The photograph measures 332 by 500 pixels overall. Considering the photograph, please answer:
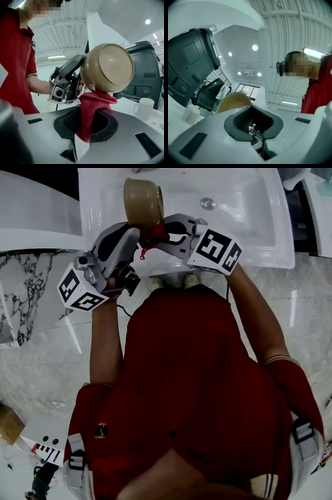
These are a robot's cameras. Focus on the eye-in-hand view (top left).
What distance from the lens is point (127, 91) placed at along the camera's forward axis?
2.000ft

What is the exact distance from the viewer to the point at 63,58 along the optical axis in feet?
10.605

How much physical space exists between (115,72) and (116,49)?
40mm

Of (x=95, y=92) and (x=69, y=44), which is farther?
(x=69, y=44)

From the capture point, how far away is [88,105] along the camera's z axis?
0.067 metres

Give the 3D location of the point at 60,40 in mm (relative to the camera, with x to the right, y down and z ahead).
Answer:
(-938, -1729, 1594)

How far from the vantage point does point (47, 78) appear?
10.776 feet

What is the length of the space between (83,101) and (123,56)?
99 millimetres

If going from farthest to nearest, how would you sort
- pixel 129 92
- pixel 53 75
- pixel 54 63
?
pixel 54 63 → pixel 129 92 → pixel 53 75

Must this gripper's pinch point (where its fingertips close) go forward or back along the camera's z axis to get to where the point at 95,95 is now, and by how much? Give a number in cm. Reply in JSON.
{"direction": "back", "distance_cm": 3.7}

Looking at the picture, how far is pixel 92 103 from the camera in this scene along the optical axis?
0.218ft

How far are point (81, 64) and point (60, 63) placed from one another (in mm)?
3898

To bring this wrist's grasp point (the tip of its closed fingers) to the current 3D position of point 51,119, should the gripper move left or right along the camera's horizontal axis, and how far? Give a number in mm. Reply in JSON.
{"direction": "left", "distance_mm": 36}

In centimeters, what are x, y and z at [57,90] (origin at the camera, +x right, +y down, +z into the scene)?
(-7.1, 2.5, 13.5)

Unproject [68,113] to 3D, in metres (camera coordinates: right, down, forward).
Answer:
(-0.018, 0.040, 0.055)

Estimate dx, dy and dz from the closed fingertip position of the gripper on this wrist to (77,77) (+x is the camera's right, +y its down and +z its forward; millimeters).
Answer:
(-18, -66, 30)

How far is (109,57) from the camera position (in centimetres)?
6.3

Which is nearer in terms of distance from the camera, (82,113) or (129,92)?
(82,113)

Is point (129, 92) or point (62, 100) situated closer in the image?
point (62, 100)

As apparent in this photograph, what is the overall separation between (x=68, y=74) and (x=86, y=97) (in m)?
0.083

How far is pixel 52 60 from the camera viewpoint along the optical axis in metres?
3.175

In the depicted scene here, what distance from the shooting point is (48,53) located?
232.6 centimetres

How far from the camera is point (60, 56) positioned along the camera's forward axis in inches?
104.61

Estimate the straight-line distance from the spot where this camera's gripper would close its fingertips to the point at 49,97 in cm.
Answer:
10.3

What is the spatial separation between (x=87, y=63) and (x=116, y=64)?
48 millimetres

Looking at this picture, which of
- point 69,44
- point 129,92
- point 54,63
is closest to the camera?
point 129,92

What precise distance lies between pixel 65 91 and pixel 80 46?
2725 millimetres
